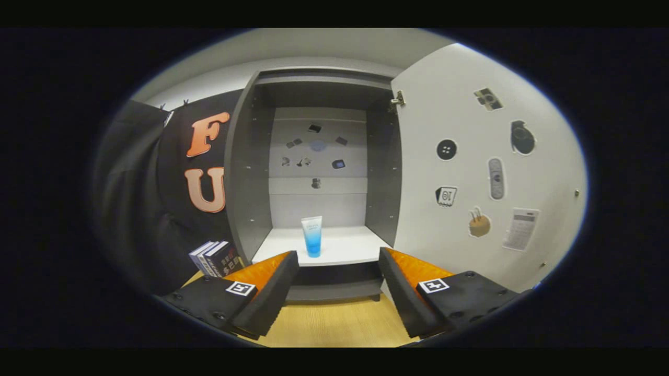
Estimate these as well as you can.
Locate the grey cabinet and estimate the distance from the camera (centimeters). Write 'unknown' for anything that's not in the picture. (245, 172), 34.8 centimeters
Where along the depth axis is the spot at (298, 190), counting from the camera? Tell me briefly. It's about 62.6 centimeters away.
